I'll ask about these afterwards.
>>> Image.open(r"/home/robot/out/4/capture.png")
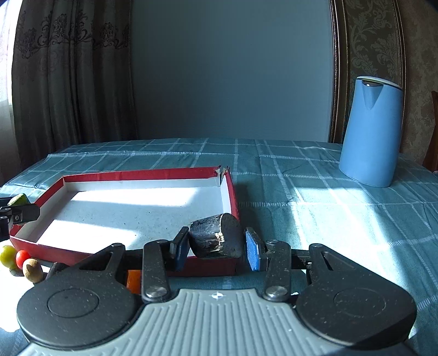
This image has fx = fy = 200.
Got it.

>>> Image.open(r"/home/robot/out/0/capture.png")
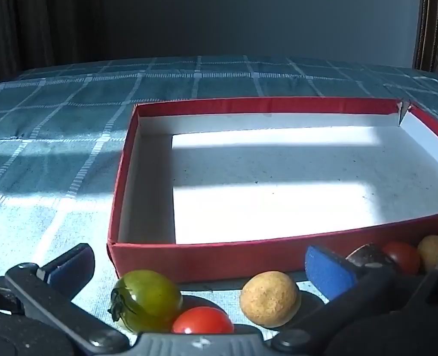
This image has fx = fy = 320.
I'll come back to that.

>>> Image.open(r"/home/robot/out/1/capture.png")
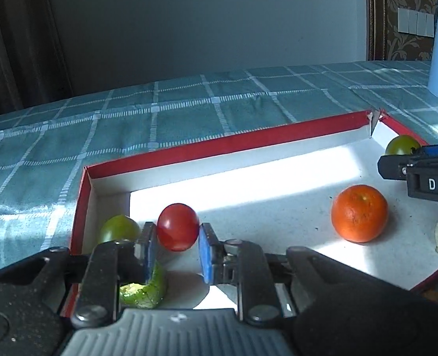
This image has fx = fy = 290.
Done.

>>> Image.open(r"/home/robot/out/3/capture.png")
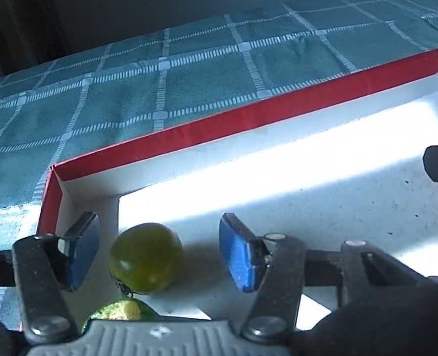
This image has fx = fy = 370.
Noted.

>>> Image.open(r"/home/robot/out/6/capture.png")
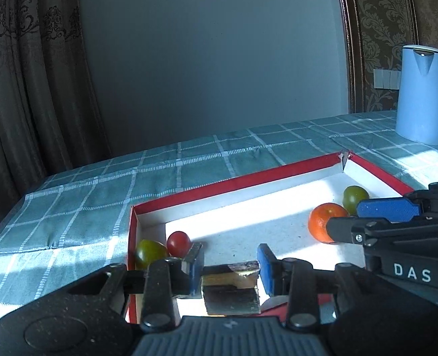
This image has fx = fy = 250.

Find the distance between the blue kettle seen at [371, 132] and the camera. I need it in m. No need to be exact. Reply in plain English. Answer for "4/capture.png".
It's 0.32 metres away.
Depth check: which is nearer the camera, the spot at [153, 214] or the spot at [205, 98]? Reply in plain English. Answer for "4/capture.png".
It looks like the spot at [153, 214] is nearer.
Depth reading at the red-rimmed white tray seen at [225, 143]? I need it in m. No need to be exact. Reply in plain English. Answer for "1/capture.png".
The camera is 0.27 metres from the red-rimmed white tray seen at [225, 143].
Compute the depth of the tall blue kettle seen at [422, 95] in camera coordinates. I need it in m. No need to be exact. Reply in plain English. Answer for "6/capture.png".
It's about 0.40 metres away.
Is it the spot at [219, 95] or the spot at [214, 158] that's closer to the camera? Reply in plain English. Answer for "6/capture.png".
The nearer one is the spot at [214, 158].
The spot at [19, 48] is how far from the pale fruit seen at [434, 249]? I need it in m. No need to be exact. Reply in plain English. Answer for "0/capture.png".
Around 1.08 metres.
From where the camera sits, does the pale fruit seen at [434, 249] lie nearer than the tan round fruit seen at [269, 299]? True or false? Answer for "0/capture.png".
False
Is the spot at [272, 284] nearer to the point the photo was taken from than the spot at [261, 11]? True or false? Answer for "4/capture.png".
True
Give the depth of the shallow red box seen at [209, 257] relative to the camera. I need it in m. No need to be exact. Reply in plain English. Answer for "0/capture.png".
I'd estimate 0.16 metres.
